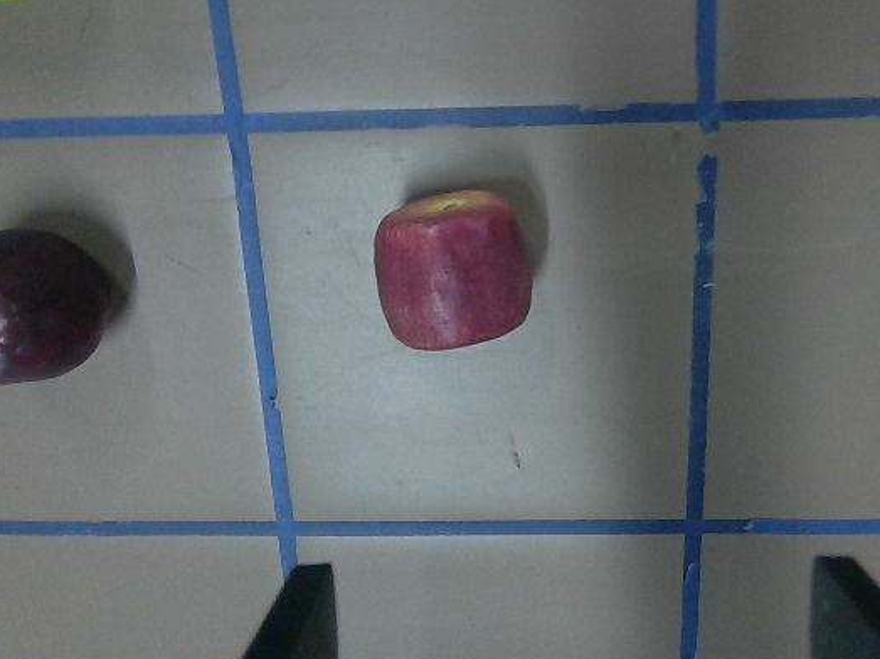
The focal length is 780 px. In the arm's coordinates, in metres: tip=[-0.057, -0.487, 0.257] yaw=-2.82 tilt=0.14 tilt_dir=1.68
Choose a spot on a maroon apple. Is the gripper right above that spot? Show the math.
Maroon apple: pixel (24, 308)
Spot straight below the gripper: (546, 284)
Error right in the image ≈ -0.242 m
Error up in the image ≈ 0.009 m (measured in the arm's xy plane; from this camera angle, the point appears below the landing spot)
Image right, in the arm's axes = (cos(yaw), sin(yaw)) = (cos(-2.82), sin(-2.82)) = (-0.949, -0.316)
Image up, in the arm's axes = (-sin(yaw), cos(yaw)) = (0.316, -0.949)
Move = error right × image right + error up × image up = -0.242 × (-0.949, -0.316) + 0.009 × (0.316, -0.949) = (0.233, 0.068) m
Goal = tip + move = (-0.057, -0.487) + (0.233, 0.068) = (0.176, -0.419) m
Length of the move = √(0.233² + 0.068²) = 0.243 m
Lined up (within 0.02 m)? 0.243 ≥ 0.02, so no
